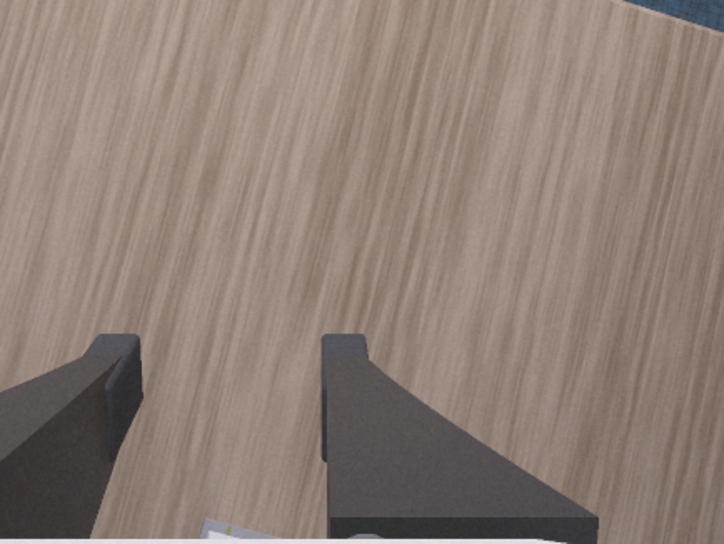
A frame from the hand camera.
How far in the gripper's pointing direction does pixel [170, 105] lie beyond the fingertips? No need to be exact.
6 cm
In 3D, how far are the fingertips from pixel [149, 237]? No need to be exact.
6 cm
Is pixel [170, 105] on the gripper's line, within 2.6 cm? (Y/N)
N
